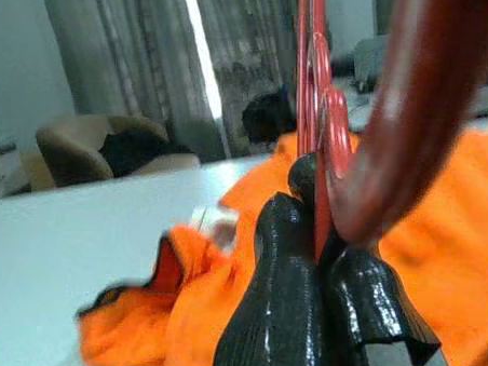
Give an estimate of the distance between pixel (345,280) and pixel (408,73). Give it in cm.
Best guess: 3 cm.
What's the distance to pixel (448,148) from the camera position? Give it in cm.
Close to 6 cm.
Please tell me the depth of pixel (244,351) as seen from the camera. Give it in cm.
It's about 6 cm away.
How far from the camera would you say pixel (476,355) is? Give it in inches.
Around 7 in.
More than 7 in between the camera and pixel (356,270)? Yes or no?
no
